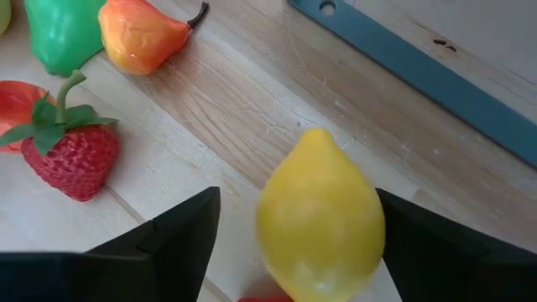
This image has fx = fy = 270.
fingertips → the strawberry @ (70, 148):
3 inches
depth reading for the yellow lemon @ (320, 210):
3 inches
